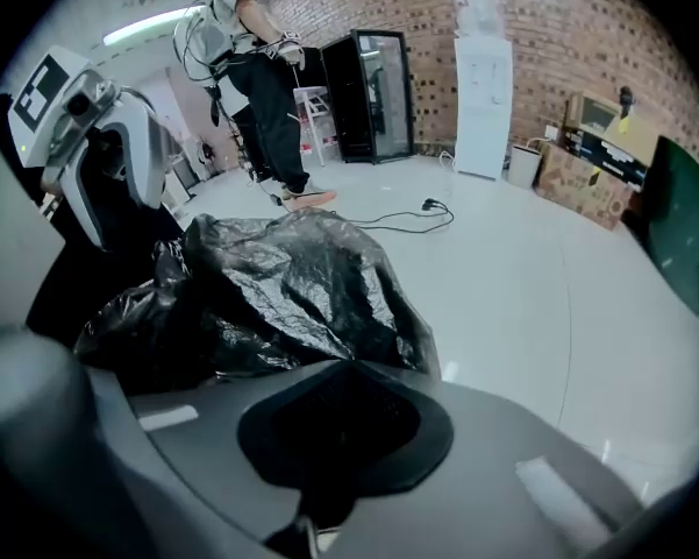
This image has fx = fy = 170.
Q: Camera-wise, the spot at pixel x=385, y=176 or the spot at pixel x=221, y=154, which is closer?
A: the spot at pixel x=385, y=176
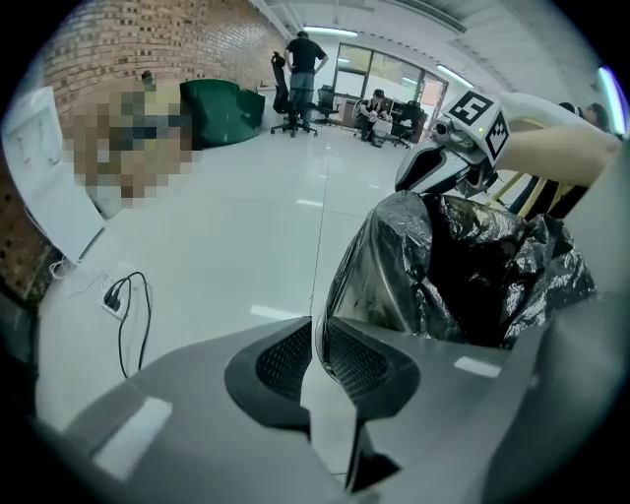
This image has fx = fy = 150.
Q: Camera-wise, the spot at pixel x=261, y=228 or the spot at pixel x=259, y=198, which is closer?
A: the spot at pixel x=261, y=228
